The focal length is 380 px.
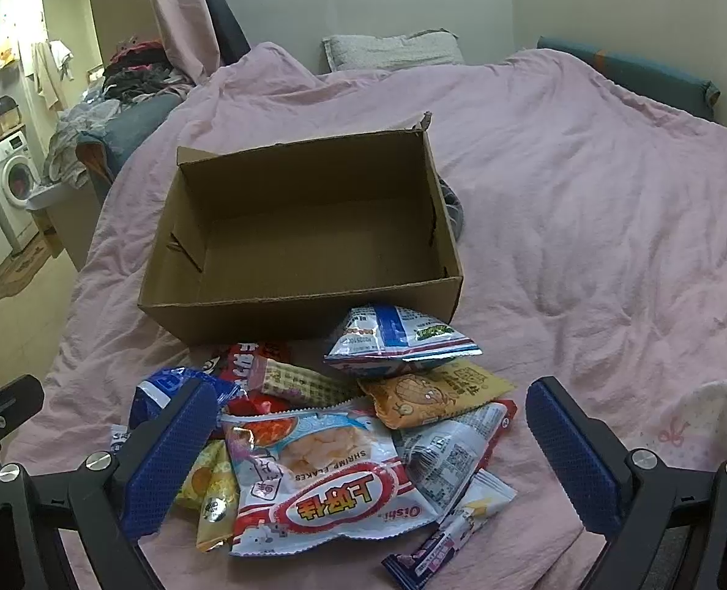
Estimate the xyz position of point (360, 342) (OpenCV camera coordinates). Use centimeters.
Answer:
(-0.2, 3.3, 26.2)

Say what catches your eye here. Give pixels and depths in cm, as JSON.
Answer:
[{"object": "purple stick pack", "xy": [439, 549], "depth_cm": 17.2}]

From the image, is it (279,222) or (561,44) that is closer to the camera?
(279,222)

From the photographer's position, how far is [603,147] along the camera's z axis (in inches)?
24.26

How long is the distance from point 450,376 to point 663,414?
0.544 ft

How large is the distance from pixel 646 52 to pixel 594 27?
0.934 ft

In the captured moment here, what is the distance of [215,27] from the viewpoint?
1025mm

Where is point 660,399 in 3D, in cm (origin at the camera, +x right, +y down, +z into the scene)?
(24.2, 9.0, 23.0)

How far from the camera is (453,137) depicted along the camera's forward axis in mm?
692

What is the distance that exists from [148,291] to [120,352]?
11.1 cm

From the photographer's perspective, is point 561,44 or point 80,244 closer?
point 80,244

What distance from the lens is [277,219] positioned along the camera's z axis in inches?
17.73

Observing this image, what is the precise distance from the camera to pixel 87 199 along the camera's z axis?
0.750 m

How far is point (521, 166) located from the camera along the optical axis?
555 mm

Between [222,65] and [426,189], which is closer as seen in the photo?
[426,189]

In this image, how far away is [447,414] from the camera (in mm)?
231

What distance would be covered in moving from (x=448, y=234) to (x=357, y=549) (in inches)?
9.76

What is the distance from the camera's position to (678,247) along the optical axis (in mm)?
358
